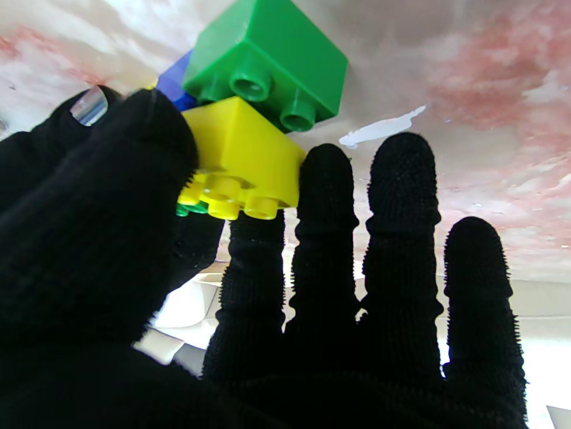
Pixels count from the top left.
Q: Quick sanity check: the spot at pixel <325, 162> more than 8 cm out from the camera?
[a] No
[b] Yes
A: b
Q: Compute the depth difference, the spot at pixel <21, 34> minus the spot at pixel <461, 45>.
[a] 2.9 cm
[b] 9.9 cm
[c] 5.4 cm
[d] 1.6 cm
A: a
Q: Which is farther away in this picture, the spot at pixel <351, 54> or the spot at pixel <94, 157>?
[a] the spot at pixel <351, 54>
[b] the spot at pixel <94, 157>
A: a
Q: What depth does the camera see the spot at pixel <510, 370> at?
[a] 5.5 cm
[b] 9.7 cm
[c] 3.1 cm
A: b
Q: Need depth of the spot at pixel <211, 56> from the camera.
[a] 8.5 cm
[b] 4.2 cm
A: a
